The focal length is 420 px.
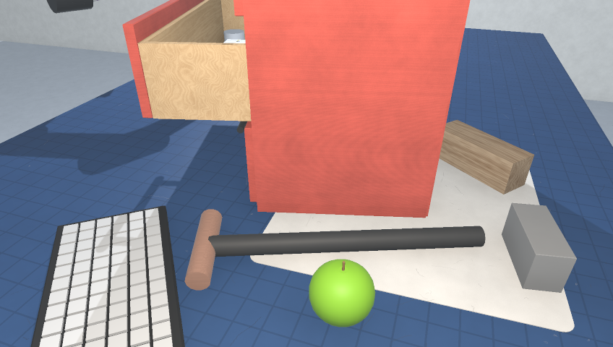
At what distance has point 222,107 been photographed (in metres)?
0.502

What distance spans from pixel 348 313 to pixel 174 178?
0.375m

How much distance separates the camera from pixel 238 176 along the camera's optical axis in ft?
2.112

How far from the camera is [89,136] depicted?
760mm

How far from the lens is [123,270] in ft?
1.476

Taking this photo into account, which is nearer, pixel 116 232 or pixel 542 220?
pixel 542 220

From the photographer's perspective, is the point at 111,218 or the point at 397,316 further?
the point at 111,218

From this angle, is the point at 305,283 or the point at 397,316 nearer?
the point at 397,316

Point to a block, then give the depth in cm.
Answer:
[485, 157], 61.3 cm

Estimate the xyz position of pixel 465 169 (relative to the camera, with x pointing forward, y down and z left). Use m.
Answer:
(0.651, -0.006, -0.249)

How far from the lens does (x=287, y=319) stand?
41.6 cm

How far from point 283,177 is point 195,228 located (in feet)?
0.429

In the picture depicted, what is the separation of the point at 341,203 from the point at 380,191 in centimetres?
5.3

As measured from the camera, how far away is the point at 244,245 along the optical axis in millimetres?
477

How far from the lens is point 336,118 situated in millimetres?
488

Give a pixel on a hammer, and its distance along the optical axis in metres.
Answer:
(314, 243), 0.481 metres

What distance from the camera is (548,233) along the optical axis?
1.480ft

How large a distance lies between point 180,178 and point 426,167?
36.5 centimetres

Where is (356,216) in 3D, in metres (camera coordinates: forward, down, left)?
(0.558, 0.058, -0.067)
